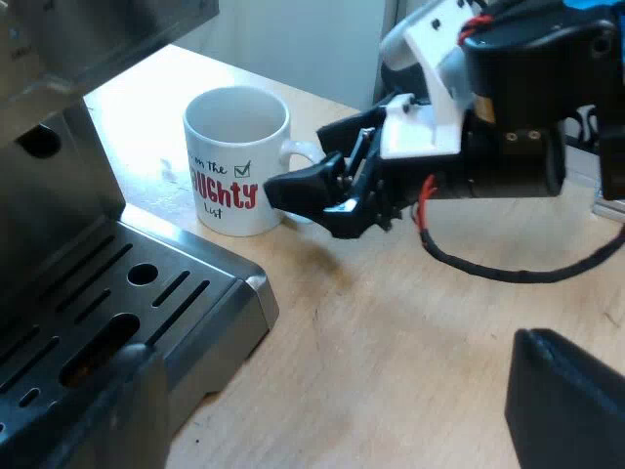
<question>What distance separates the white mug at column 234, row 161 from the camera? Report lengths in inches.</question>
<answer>16.9</answer>
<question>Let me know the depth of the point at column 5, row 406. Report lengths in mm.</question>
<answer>311</answer>
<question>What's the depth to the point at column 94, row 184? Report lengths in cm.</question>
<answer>39.4</answer>
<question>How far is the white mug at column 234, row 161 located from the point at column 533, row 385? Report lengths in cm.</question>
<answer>34.8</answer>
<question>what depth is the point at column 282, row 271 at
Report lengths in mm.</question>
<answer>465</answer>
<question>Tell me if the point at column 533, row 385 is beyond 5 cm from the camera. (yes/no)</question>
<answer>Yes</answer>
